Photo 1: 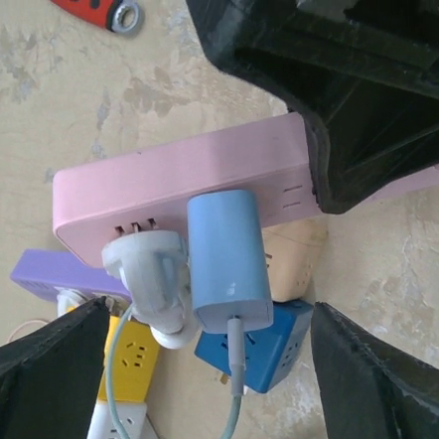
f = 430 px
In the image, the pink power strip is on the left.
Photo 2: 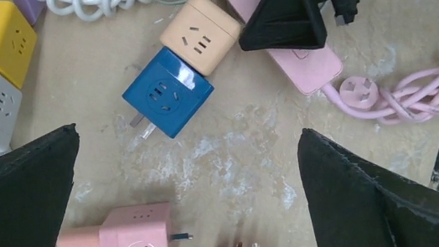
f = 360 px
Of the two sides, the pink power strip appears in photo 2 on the right.
